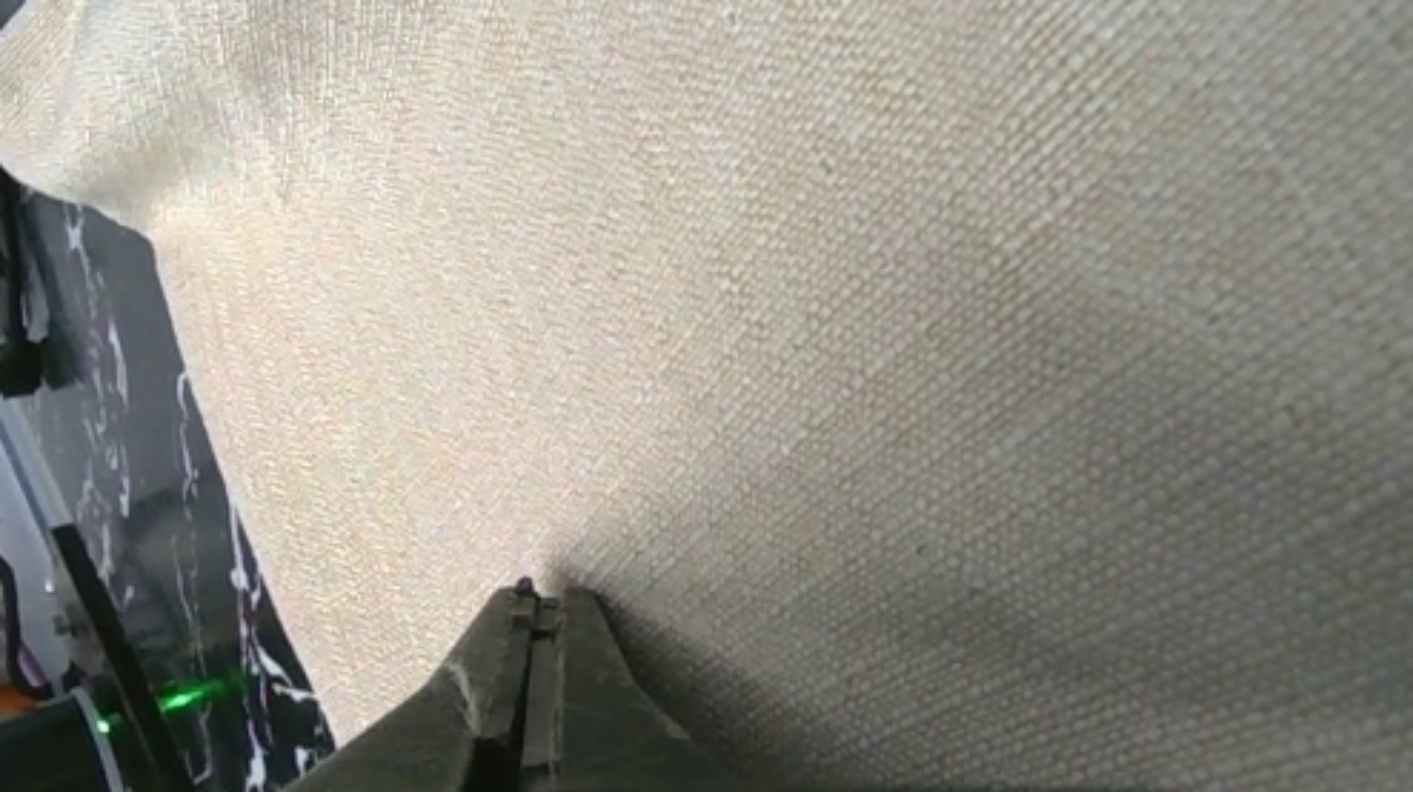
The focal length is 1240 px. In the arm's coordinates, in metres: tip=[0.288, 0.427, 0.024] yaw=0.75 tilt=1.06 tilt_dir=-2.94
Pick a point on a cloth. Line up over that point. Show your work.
Cloth: at (996, 227)
Going straight down, the gripper lands at: (544, 610)
Gap right in the image ~ 0.058 m
Gap up in the image ~ 0.057 m
Image right, in the arm's axes = (cos(yaw), sin(yaw)) = (cos(0.75), sin(0.75)) = (0.732, 0.682)
Image up, in the arm's axes = (-sin(yaw), cos(yaw)) = (-0.682, 0.732)
Move = gap right * image right + gap up * image up = 0.058 * (0.732, 0.682) + 0.057 * (-0.682, 0.732) = (0.004, 0.081) m
Goal = tip + move = (0.288, 0.427) + (0.004, 0.081) = (0.292, 0.508) m
Length of the move = sqrt(0.004**2 + 0.081**2) = 0.081 m
Lined up before moving (within 0.02 m)? 0.081 >= 0.02, so no
